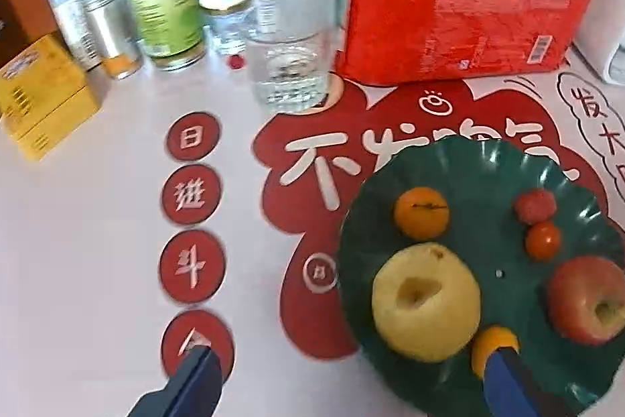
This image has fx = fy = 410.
Prompt: I need the width of the yellow pear at (426,294). I need it in inches.
Response: 2.6 in wide.

Prompt: what depth is the yellow box at
I need it in inches.
Response: Roughly 12.8 in.

